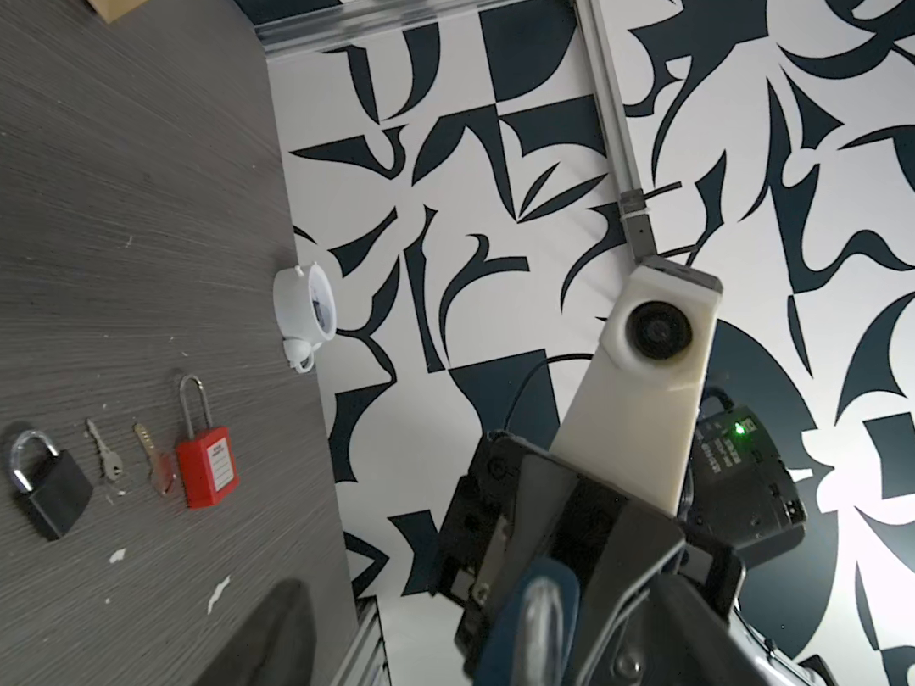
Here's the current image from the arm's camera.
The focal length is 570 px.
further back: the black padlock at 53,498 or the red padlock at 207,463 ... The red padlock
the black padlock at 53,498 max extent ... 5 cm
